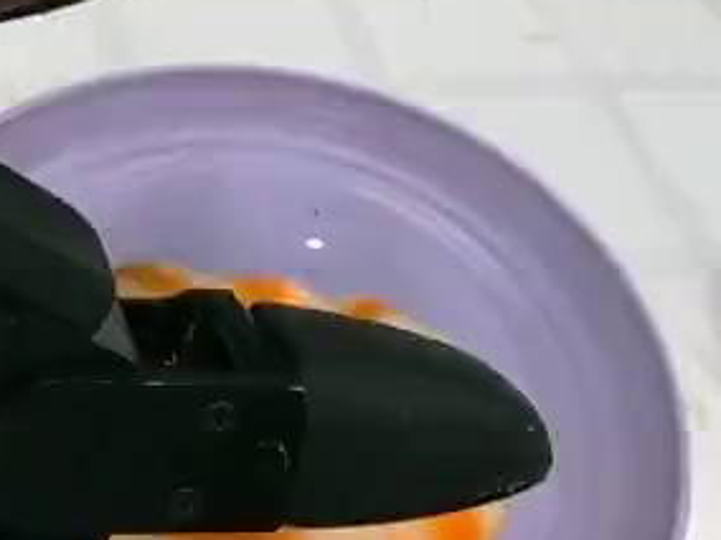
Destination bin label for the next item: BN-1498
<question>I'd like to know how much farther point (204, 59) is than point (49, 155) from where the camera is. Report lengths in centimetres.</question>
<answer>8.2 centimetres</answer>
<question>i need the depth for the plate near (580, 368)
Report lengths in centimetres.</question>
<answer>27.8 centimetres</answer>
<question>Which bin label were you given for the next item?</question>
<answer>The next item should go to the bin labelled BN-1498.</answer>
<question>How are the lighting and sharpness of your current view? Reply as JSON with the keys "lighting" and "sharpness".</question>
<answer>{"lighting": "bright", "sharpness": "somewhat blurry"}</answer>
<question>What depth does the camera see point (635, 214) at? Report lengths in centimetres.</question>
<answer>35.0 centimetres</answer>
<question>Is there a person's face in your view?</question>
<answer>No, there isn't.</answer>
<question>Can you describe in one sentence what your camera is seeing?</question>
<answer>A black gripper is in front of a round purple dish holding something orange and whitish, on a pale surface with a faint grid of lines.</answer>
